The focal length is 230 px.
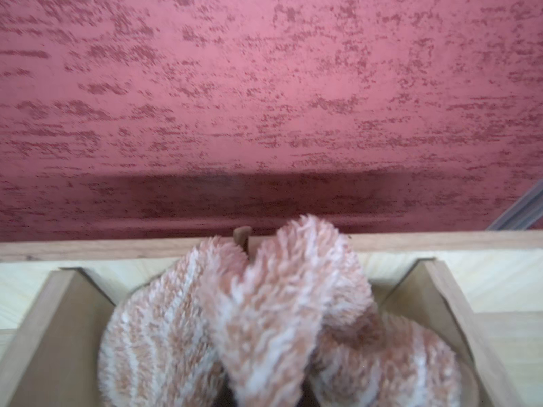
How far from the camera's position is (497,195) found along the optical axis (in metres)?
0.498

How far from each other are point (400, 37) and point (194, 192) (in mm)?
374

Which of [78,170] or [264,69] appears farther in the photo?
[78,170]

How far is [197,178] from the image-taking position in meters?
0.403

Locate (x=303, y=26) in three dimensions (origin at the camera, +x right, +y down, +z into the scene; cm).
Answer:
(3.6, -18.6, 25.6)

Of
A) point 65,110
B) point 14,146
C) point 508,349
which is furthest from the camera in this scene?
point 14,146

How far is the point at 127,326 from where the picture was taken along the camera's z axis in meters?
0.091

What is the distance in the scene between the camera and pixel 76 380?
0.356ft

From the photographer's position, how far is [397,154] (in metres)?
0.398

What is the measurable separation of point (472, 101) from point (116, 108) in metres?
0.507

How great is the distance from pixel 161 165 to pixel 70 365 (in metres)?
0.314

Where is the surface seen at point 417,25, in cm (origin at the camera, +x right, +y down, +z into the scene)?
(16.8, -19.1, 26.6)

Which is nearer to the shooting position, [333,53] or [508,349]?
[508,349]

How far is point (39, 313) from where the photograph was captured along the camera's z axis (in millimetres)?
95

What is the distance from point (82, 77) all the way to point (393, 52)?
15.24 inches

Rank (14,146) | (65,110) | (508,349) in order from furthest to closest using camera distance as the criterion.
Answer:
(14,146) > (65,110) > (508,349)

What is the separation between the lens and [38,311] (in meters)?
0.096

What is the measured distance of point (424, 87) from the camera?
0.319m

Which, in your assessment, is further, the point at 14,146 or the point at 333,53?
the point at 14,146

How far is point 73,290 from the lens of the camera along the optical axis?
0.108m

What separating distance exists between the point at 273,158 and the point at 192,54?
180mm

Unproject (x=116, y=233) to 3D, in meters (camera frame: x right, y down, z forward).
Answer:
(-0.350, 0.064, 0.501)

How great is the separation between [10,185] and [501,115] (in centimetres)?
82.2
